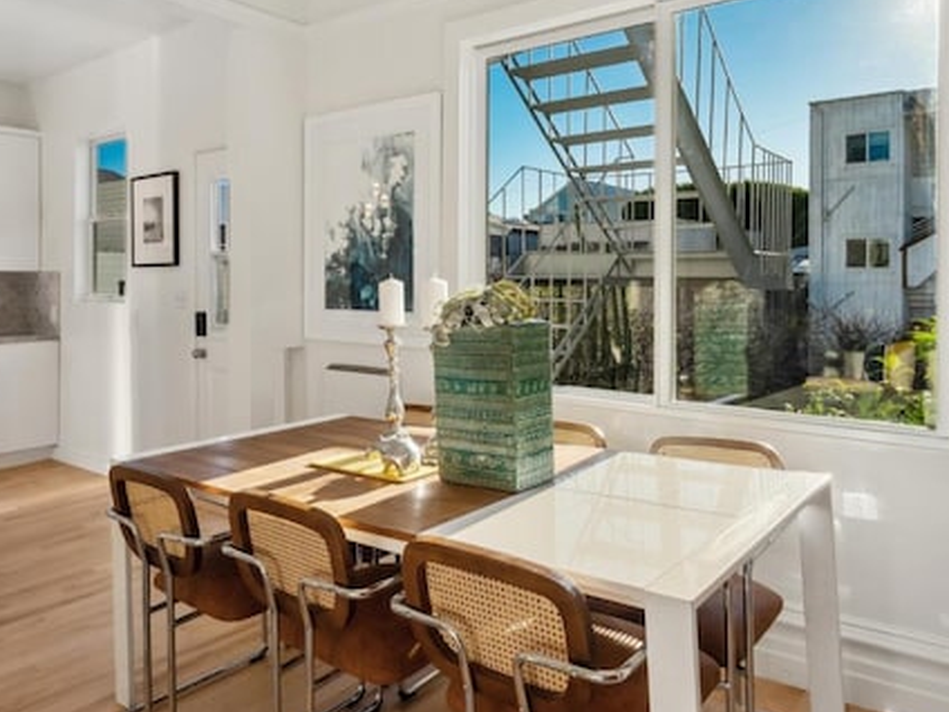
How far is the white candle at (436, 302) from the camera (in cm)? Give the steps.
Edges: (433, 275), (431, 327)
Actual size ≈ 13.2 cm
Size in the image = √((433 − 431)² + (327 − 275)²) = 52 px
Focal length ≈ 780 px
Depth = focal length × actual size / size in the image = 780 × 13.2 / 52 = 198.0 cm
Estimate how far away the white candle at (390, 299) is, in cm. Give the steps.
Edges: (391, 276), (392, 328)
Actual size ≈ 12.9 cm
Size in the image = √((392 − 391)² + (328 − 276)²) = 52 px
Depth = focal length × actual size / size in the image = 780 × 12.9 / 52 = 193.5 cm
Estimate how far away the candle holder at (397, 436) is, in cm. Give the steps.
Edges: (383, 329), (413, 472)
Actual size ≈ 38.8 cm
Size in the image = √((413 − 383)² + (472 − 329)²) = 146 px
Depth = focal length × actual size / size in the image = 780 × 38.8 / 146 = 207.3 cm
